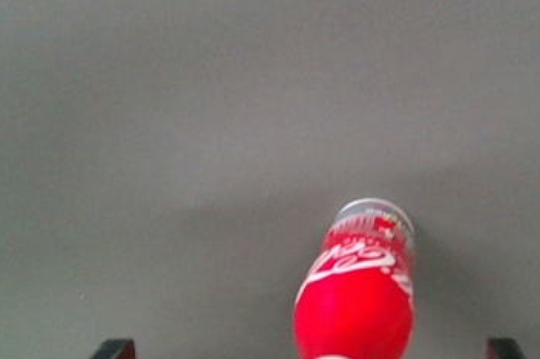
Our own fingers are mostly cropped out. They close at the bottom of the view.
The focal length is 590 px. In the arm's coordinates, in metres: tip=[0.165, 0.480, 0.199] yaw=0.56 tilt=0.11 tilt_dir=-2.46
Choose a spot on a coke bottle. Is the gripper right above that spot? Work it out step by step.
Coke bottle: pixel (352, 330)
Going straight down, the gripper lands at: (362, 186)
Offset right in the picture ~ 0.007 m
Offset up in the picture ~ -0.021 m
Picture right, in the arm's axes = (cos(yaw), sin(yaw)) = (cos(0.56), sin(0.56)) = (0.847, 0.531)
Picture up, in the arm's axes = (-sin(yaw), cos(yaw)) = (-0.531, 0.847)
Move = offset right * picture right + offset up * picture up = 0.007 * (0.847, 0.531) + (-0.021) * (-0.531, 0.847) = (0.017, -0.014) m
New position = tip + move = (0.165, 0.480) + (0.017, -0.014) = (0.182, 0.466) m
Length of the move = sqrt(0.017**2 + (-0.014)**2) = 0.022 m
Lined up (within 0.02 m)? 0.022 >= 0.02, so no
